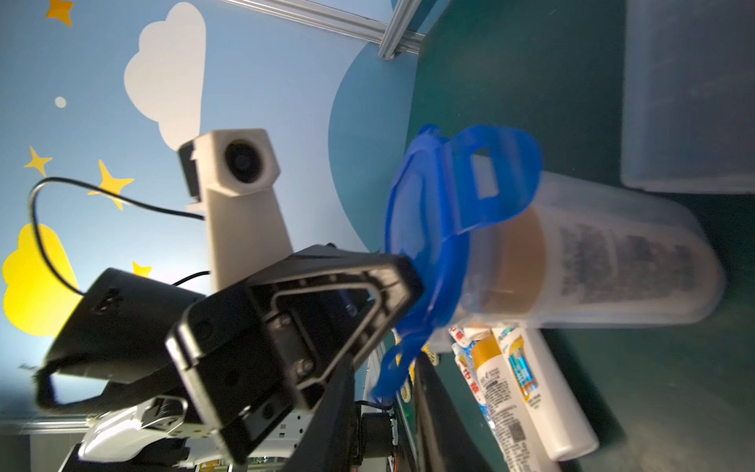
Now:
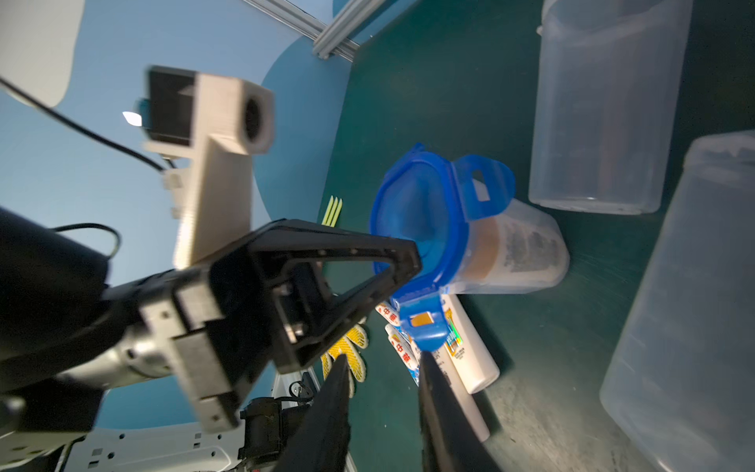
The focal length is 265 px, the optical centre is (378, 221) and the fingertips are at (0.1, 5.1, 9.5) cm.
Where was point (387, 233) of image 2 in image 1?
[398, 250]
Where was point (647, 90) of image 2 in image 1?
out of view
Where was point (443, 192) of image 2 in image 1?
[435, 190]
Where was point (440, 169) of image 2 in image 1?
[433, 156]
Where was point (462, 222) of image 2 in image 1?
[455, 232]
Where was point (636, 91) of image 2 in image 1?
out of view
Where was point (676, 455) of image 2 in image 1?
out of view
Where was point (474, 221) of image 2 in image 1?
[475, 229]
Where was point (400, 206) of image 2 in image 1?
[406, 214]
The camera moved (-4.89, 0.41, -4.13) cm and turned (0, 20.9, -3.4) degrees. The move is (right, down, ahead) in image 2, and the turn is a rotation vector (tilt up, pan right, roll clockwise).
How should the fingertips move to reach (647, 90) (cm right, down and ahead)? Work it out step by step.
Same point in image 1: out of view, so can't triangulate
Depth by eye ≈ 14.6 cm
Right of the camera ≈ 14.9 cm
Down from the camera ≈ -6.7 cm
From the fingertips = (right, down, depth) - fingertips = (14.9, -6.7, 14.6) - (0.1, 5.1, 9.5) = (14.8, -11.8, 5.1) cm
Between the fingers? no
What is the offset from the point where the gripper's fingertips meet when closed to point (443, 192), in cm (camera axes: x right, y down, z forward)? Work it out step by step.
Same point in image 1: (435, 190)
Lens distortion: small
With the camera's turn undone = (435, 190) rotated by (0, -20.9, 3.4) degrees = (339, 191)
Disparity in x = 339 - 443 = -104 px
Pixels from centre = 339 - 378 = -39 px
Depth = (focal length × move right - pixels from centre × move ahead) / disparity = (265 × (-4.89) - (-39) × (-4.13)) / (-104) = (-1295.85 - 161.07) / (-104) = -1456.92 / (-104) = 14.0 cm
Right of the camera = (x - centre x) × depth / focal length = (443 - 378) × 14.0 / 265 = 3.4 cm
Down from the camera = (y - centre y) × depth / focal length = (192 - 221) × 14.0 / 265 = -1.5 cm
From the fingertips = (right, down, depth) - fingertips = (3.4, -1.5, 14.0) - (0.1, 5.1, 9.5) = (3.3, -6.6, 4.5) cm
Between the fingers? no
